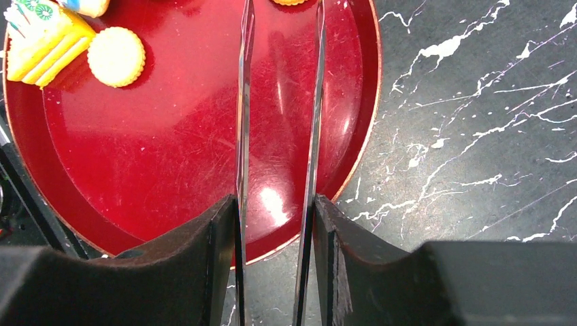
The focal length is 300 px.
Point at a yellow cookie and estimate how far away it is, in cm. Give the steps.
Location: (117, 56)
Opposite edges: (116, 27), (116, 87)
Size in the image = 87 − 27 = 60 px
True size ≈ 4.7 cm
Distance from the camera = focal length × true size ÷ size in the image = 300 × 4.7 ÷ 60 = 23.5 cm
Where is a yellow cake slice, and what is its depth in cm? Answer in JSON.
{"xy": [51, 41], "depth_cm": 22.6}
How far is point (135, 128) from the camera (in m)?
0.250
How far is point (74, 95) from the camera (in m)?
0.258
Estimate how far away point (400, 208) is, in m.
0.221
